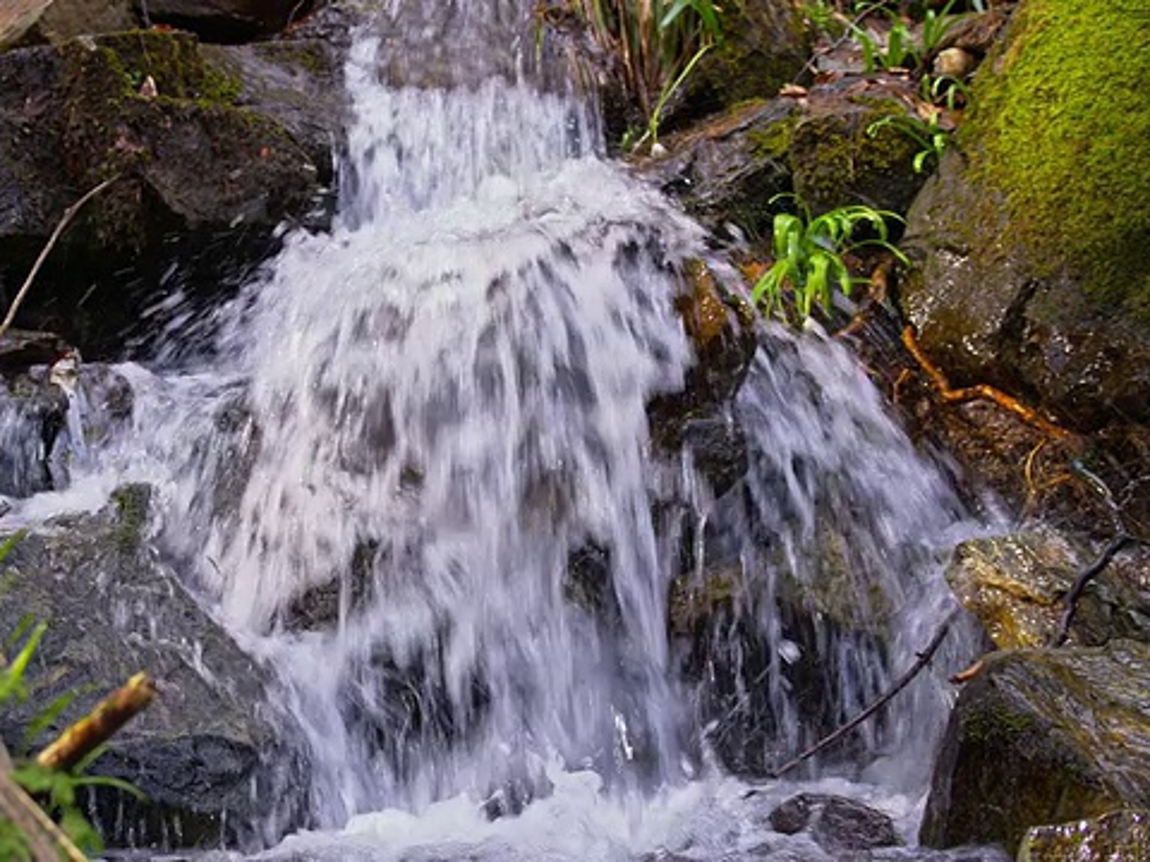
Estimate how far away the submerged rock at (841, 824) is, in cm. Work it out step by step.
Opposite edges: (767, 819), (898, 832)
Physical size ~ 37.9 cm
Size in the image = sqrt((898 - 767)**2 + (832 - 819)**2) = 132 px
Focal length ~ 1230 px
Depth = focal length * physical size / size in the image = 1230 * 37.9 / 132 = 353.2 cm
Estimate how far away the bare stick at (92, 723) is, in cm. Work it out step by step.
Opposite edges: (43, 767), (154, 680)
Physical size ~ 16.6 cm
Size in the image = sqrt((154 - 43)**2 + (767 - 680)**2) = 141 px
Depth = focal length * physical size / size in the image = 1230 * 16.6 / 141 = 144.8 cm
